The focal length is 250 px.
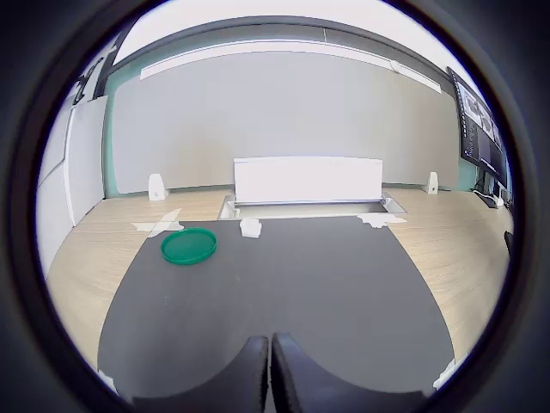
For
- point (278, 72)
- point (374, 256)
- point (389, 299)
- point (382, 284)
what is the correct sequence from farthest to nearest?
point (278, 72), point (374, 256), point (382, 284), point (389, 299)

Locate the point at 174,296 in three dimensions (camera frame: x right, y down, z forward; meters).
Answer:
(-0.114, 0.092, 0.231)

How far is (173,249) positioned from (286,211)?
0.245 metres

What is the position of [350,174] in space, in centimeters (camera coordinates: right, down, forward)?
(14.9, -8.0, 47.8)

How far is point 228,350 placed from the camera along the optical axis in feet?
0.565

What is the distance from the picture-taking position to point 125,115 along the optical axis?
403 millimetres

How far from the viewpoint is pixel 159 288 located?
23.9 cm

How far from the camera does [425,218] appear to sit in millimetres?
387

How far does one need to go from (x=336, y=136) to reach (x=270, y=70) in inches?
7.58

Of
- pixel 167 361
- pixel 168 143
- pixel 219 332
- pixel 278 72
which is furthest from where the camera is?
pixel 168 143

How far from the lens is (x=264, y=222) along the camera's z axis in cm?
38.6

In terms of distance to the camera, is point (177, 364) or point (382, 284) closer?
point (177, 364)

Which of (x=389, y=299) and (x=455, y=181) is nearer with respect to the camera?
(x=389, y=299)

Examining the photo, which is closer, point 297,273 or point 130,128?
point 297,273

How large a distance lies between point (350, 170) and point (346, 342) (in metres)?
0.373

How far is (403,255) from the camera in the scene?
287 mm

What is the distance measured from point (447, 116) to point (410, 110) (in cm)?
16.8

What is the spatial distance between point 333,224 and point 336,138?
189mm

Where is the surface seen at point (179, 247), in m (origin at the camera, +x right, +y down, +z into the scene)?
(-0.139, 0.048, 0.319)

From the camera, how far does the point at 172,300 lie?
0.224 meters

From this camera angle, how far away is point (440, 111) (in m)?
0.411

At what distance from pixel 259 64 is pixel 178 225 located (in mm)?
340

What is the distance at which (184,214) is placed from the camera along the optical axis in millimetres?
419
